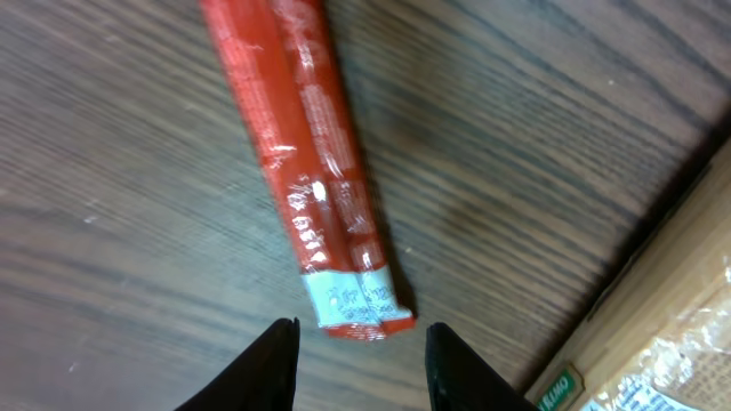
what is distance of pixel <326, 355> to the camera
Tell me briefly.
Pixel <326, 355> sits 14.4 cm from the camera.
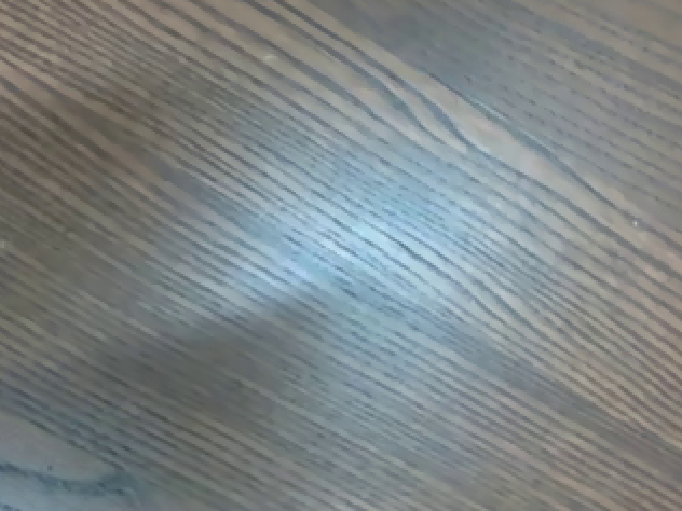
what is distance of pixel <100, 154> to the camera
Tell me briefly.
Pixel <100, 154> sits 21.7 cm from the camera.
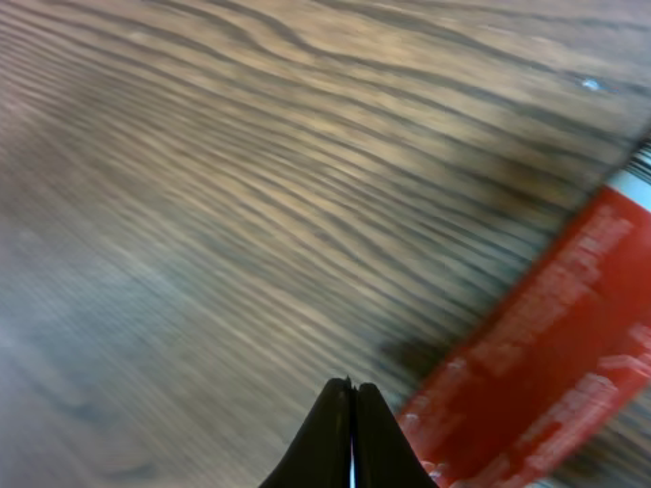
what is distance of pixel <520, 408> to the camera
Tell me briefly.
Pixel <520, 408> sits 8.6 cm from the camera.
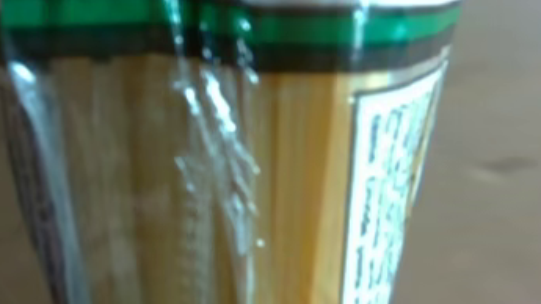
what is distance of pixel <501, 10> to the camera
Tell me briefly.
Pixel <501, 10> sits 17.6 cm from the camera.
